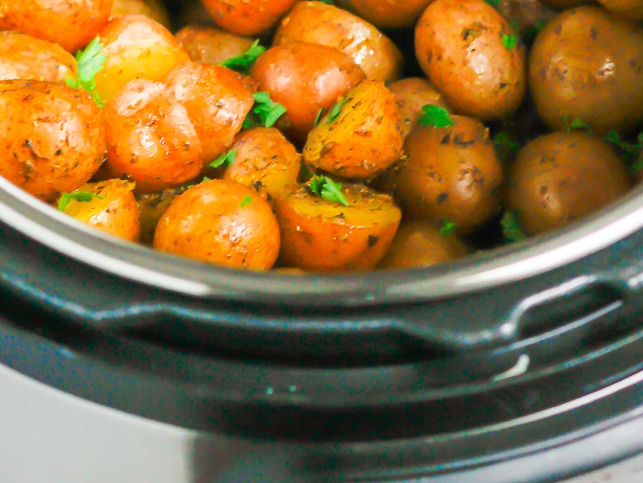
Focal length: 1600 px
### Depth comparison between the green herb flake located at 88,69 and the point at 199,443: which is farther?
green herb flake located at 88,69

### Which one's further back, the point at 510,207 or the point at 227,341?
point at 510,207

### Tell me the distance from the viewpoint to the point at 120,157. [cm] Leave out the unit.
47.5

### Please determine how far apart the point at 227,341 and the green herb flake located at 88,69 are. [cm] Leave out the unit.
15.8

